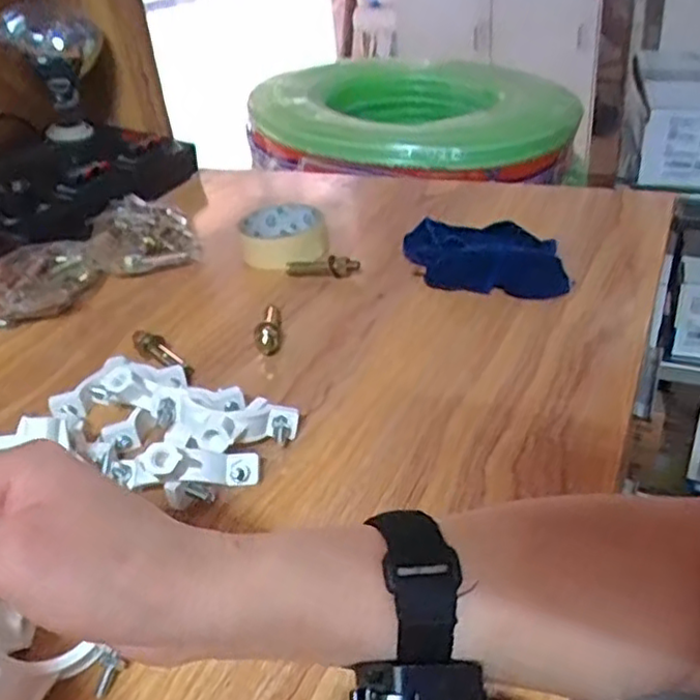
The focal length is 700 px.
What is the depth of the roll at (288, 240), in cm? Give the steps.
Endpoints: (240, 236), (328, 236)
True span ≈ 8.4 cm
Span in the image = 328 - 240 = 88 px
Depth = focal length × true span / span in the image = 700 × 8.4 / 88 = 66.8 cm
